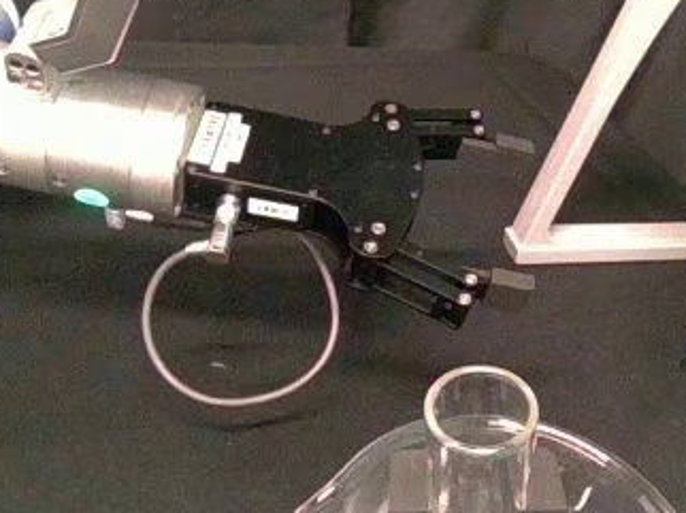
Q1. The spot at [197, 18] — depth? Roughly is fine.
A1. Roughly 30 in from the viewpoint.

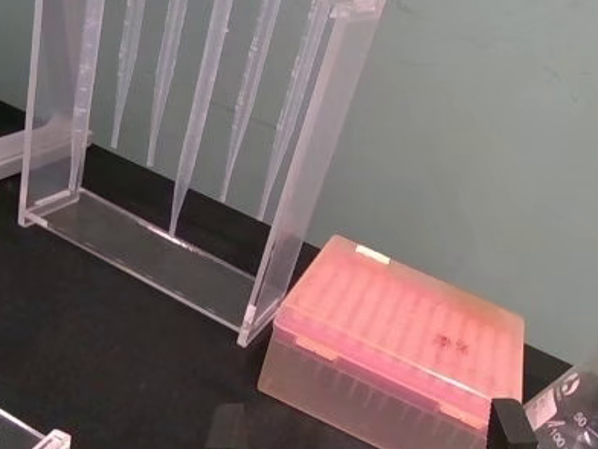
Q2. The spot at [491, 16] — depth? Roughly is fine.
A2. Roughly 23 in from the viewpoint.

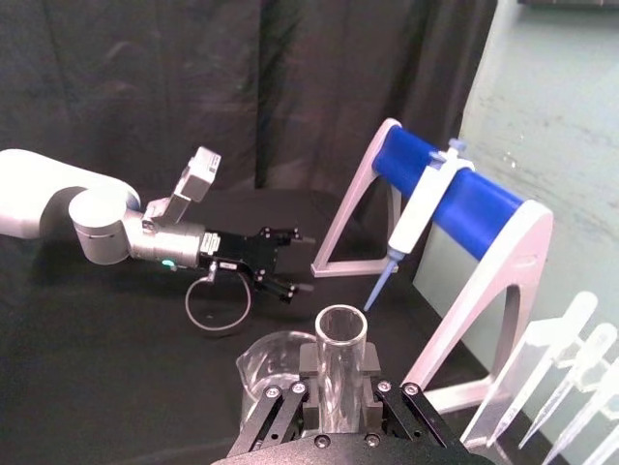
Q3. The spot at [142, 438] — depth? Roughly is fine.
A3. Roughly 15 in from the viewpoint.

